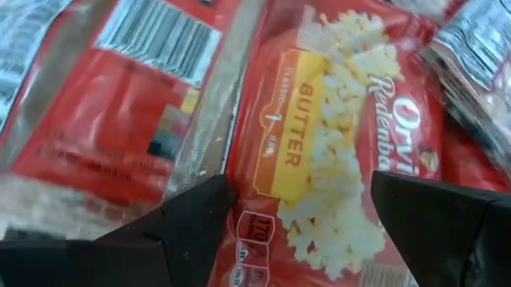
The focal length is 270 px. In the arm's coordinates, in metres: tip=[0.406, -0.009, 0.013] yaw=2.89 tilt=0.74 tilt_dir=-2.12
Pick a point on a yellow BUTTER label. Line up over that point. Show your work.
Yellow BUTTER label: pixel (297, 135)
Spot straight below the gripper: (292, 188)
Error right in the picture ≈ 0.002 m
Error up in the picture ≈ 0.023 m
Picture right, in the arm's axes = (cos(yaw), sin(yaw)) = (cos(2.89), sin(2.89)) = (-0.969, 0.249)
Picture up, in the arm's axes = (-sin(yaw), cos(yaw)) = (-0.249, -0.969)
Move = error right × picture right + error up × picture up = 0.002 × (-0.969, 0.249) + 0.023 × (-0.249, -0.969) = (-0.008, -0.022) m
New position = tip + move = (0.406, -0.009) + (-0.008, -0.022) = (0.398, -0.031) m
Length of the move = √((-0.008)² + (-0.022)²) = 0.023 m
Lined up before the move (within 0.02 m)? 0.023 ≥ 0.02, so no
